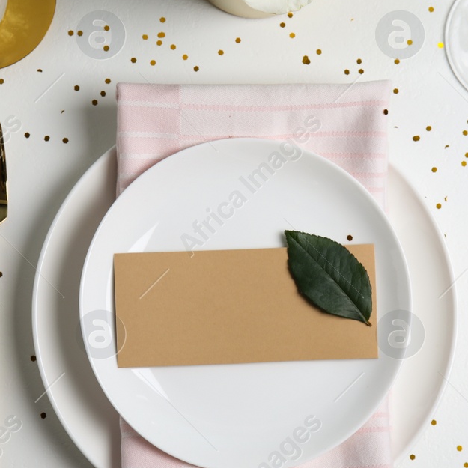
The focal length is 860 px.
the white charger plate seen at (75, 360) depth from viewpoint = 49.3 centimetres
